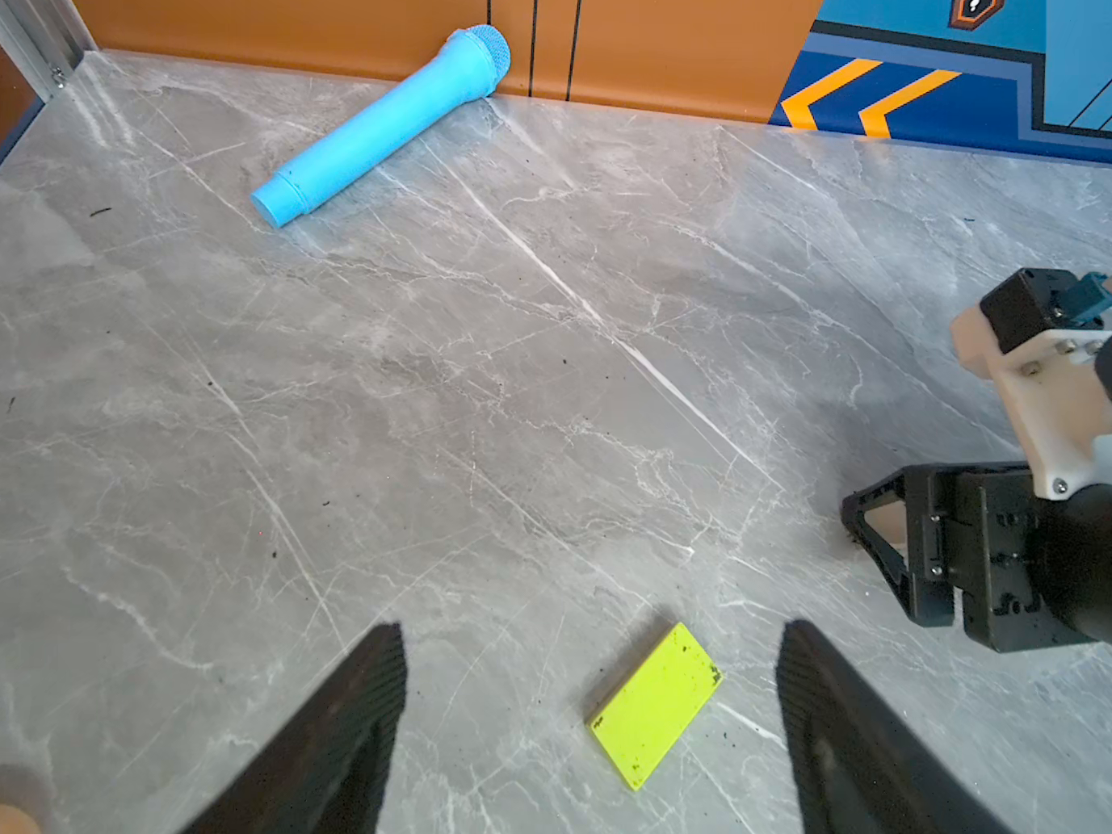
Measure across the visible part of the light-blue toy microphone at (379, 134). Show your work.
Actual span ≈ 22.8 cm
Edge pixels: (269, 221), (503, 38)
Span in the image = √((503 − 269)² + (221 − 38)²) = 297 px
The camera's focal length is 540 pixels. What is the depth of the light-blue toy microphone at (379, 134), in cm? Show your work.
Distance = focal length × actual span ÷ span in the image = 540 × 22.8 ÷ 297 = 41.5 cm
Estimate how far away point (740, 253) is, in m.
0.420
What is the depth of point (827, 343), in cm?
38.6
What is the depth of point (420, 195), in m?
0.399
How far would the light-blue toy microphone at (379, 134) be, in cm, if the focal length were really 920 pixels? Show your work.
Distance = focal length × actual span ÷ span in the image = 920 × 22.8 ÷ 297 = 70.6 cm
